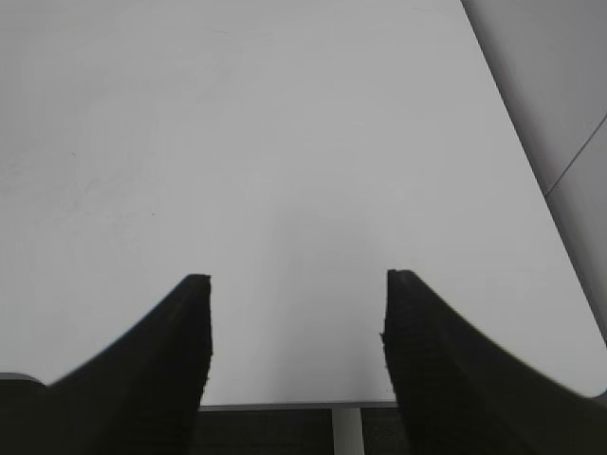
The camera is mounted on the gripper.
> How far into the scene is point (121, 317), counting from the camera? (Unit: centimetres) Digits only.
36.7
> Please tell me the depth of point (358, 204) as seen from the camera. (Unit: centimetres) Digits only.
44.9
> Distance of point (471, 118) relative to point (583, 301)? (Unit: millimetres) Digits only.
230
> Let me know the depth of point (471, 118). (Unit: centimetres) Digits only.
53.5
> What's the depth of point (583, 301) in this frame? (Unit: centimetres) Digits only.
40.5
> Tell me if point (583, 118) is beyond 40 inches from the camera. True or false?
False
